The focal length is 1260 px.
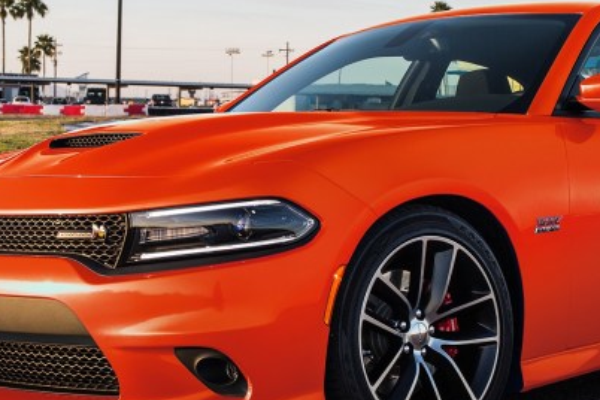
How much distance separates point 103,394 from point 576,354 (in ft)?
5.46

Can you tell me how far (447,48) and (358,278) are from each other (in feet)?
5.49

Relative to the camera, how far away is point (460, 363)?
3.95m

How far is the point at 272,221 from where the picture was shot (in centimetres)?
349

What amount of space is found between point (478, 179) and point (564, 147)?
480 mm

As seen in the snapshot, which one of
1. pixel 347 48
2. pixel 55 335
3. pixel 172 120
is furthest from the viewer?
pixel 347 48

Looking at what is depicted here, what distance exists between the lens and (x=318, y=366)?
11.6 ft

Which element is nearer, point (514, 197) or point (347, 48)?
point (514, 197)

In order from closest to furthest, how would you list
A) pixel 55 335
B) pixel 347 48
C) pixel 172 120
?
pixel 55 335
pixel 172 120
pixel 347 48

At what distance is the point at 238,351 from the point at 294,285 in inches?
9.3

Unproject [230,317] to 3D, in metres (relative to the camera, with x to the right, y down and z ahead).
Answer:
(-0.19, 0.32, 3.40)

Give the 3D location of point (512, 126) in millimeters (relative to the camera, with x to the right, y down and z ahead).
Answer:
(706, -245, 4183)

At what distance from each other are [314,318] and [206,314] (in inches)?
12.2

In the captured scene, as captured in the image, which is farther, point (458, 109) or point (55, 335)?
point (458, 109)

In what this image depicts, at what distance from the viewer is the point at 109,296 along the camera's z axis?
3424 millimetres

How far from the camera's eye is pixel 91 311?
11.3 feet

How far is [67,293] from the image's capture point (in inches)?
136

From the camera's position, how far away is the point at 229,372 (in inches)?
137

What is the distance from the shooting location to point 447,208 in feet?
12.9

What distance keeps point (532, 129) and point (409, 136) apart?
1.85 feet

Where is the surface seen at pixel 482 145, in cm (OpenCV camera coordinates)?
(59, -17, 404)

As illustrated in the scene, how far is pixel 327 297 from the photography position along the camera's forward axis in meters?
3.53

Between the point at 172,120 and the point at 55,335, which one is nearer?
the point at 55,335
